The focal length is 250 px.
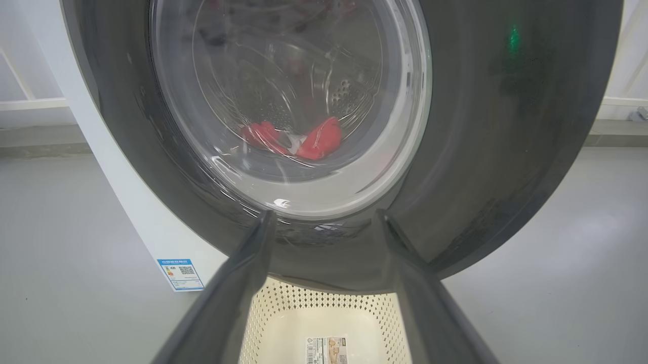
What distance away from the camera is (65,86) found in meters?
0.303

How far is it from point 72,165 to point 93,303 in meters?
0.825

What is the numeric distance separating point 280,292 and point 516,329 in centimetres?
51.0

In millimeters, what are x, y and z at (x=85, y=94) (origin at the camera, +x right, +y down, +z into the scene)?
(-312, -108, 312)

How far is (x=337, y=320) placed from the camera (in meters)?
0.528

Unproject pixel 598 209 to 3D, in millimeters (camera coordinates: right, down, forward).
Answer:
(956, 114, 810)

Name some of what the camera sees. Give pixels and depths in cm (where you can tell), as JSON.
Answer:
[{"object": "clothes", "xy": [319, 141]}, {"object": "cream basket", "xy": [324, 323], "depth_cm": 52.4}]

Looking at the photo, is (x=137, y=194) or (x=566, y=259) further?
(x=566, y=259)

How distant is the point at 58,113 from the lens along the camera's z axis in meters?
1.075

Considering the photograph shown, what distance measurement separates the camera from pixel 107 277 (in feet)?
2.045

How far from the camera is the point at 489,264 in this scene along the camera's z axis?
64.2cm

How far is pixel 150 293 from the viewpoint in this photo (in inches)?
23.23

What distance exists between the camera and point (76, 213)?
0.805 metres

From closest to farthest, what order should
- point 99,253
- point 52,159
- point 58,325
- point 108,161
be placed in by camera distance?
point 108,161 → point 58,325 → point 99,253 → point 52,159

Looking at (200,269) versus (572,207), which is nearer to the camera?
(200,269)

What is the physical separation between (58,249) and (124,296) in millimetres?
320

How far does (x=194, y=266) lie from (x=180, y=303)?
134 mm

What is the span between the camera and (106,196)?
877 millimetres
